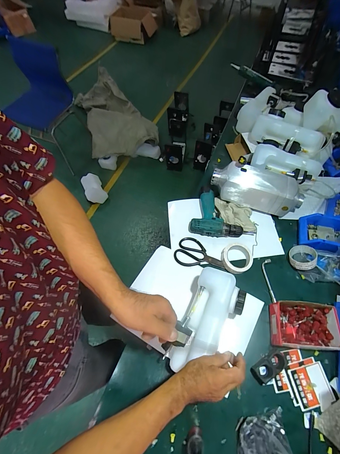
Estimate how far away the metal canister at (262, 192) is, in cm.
80.0
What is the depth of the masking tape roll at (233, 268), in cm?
70.0
